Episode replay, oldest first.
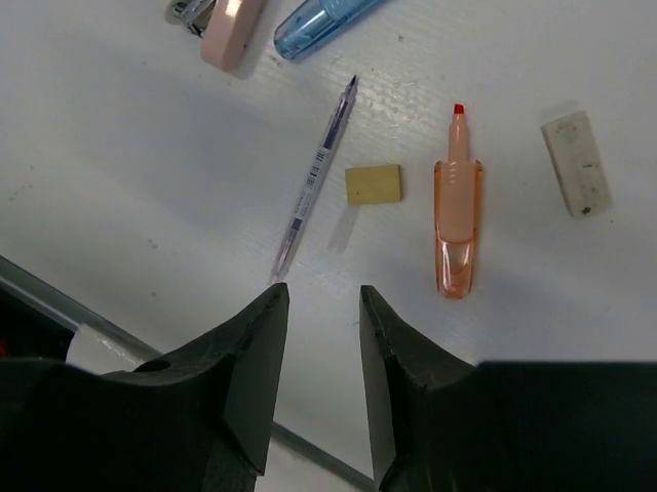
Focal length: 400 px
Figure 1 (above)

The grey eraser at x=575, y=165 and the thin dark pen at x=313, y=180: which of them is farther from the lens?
the thin dark pen
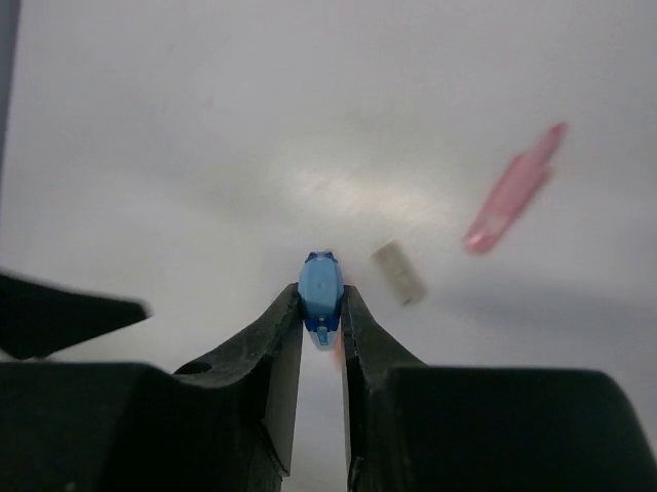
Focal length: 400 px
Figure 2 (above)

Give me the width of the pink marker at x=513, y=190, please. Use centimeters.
3.0 cm
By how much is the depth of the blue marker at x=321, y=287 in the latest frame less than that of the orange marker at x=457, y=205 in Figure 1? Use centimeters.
9.7 cm
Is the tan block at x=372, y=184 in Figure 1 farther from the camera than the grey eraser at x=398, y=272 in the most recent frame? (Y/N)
N
